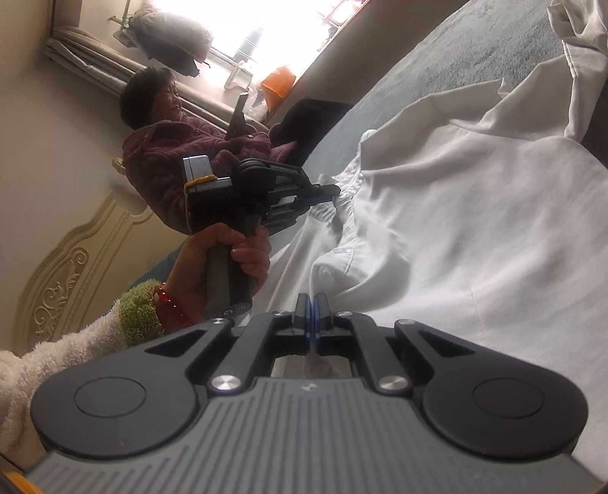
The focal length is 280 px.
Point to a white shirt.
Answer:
(474, 236)

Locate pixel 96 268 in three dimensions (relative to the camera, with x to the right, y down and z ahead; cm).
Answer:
(-97.9, 12.7, 102.6)

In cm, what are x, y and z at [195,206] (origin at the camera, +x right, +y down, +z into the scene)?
(-11.8, -3.6, 27.5)

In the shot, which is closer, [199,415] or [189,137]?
[199,415]

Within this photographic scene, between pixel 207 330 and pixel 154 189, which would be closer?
pixel 207 330

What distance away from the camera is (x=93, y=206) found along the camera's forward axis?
1.14m

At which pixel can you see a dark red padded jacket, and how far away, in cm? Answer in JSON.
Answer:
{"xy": [157, 166], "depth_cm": 71.8}

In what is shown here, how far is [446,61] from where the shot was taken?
0.987ft

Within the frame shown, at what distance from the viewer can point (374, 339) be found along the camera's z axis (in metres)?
0.08

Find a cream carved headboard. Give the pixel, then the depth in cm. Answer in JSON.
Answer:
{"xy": [72, 274], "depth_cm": 94.5}

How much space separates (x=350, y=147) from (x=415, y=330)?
431 mm

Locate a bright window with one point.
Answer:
[265,34]

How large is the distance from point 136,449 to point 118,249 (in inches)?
55.27

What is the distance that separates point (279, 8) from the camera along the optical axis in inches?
60.65

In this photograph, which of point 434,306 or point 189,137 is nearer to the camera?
point 434,306

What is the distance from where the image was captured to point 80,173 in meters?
1.14

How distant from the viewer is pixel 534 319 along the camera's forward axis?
0.10m

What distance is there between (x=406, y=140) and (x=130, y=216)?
4.521 feet

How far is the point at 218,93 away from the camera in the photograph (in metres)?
1.78

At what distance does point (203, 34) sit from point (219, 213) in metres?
2.02

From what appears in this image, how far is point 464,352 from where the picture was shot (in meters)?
0.07
